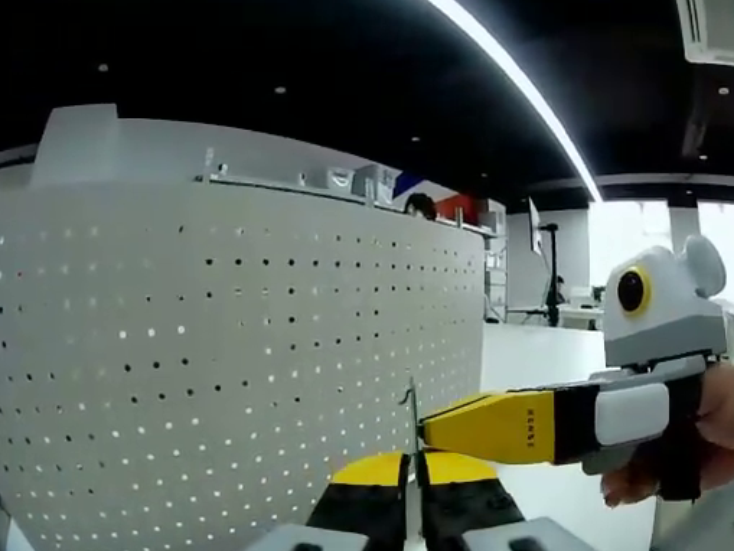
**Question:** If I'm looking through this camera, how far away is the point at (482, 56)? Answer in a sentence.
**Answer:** Its depth is about 196.9 cm.

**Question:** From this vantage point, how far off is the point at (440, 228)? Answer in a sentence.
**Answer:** Its depth is about 41.7 cm.

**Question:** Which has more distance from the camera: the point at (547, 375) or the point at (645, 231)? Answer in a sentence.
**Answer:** It's the point at (645, 231).

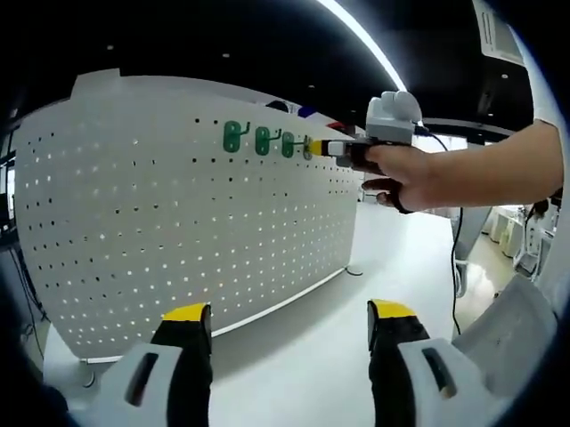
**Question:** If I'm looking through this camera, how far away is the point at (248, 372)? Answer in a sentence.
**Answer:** Its depth is about 20.2 cm.

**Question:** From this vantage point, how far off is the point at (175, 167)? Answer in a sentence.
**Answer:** Its depth is about 19.0 cm.

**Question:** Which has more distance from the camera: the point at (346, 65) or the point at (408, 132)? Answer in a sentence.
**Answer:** It's the point at (346, 65).

